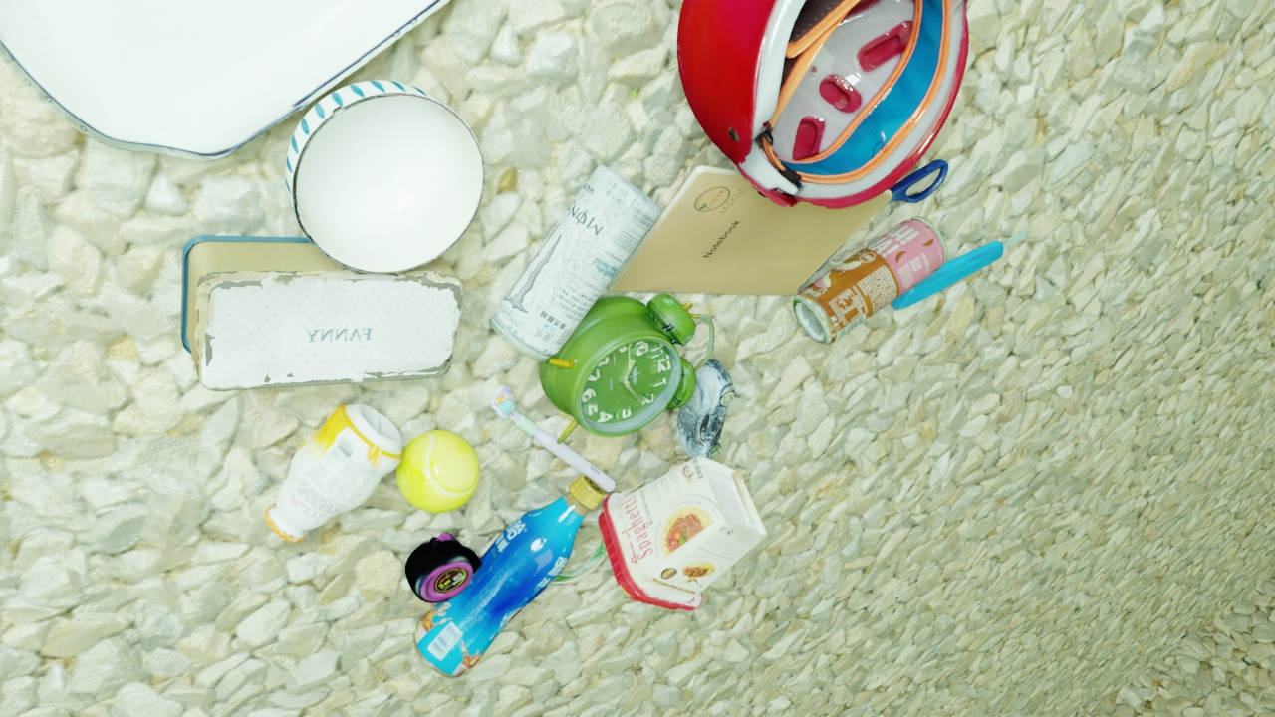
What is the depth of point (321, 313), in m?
0.571
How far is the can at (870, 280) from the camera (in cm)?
86.9
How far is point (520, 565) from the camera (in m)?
0.804
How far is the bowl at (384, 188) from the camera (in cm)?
56.2
